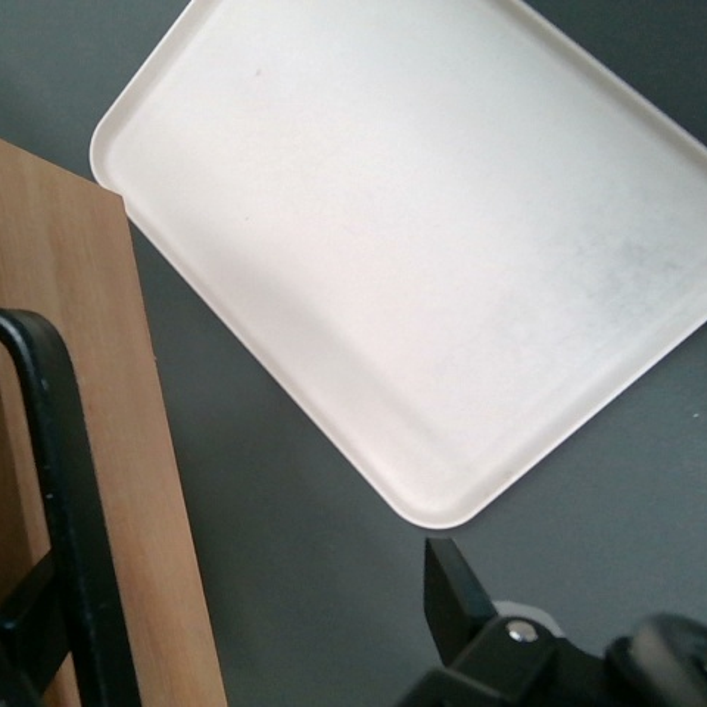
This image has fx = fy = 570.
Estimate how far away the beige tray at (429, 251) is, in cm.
34.7
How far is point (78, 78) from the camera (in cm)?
43.8
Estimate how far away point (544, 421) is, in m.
0.344
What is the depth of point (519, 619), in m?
0.098
